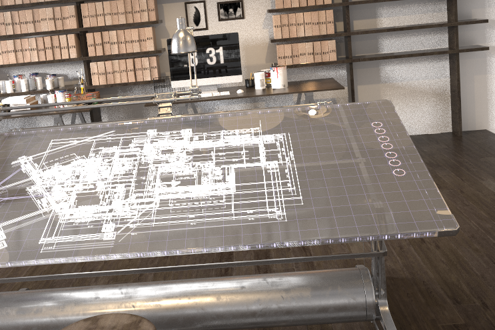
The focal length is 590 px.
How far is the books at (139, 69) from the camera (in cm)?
562.8
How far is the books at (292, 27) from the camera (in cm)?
550.1
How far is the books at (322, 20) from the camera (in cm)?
548.2
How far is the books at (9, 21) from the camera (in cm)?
562.0
